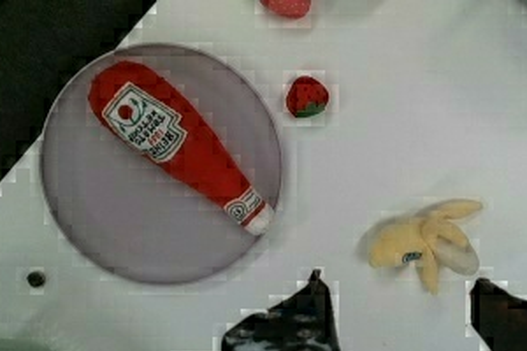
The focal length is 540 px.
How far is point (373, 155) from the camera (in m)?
0.588
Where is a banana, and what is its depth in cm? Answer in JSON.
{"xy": [422, 244], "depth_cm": 57.9}
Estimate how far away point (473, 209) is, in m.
0.589
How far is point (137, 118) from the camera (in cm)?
51.7
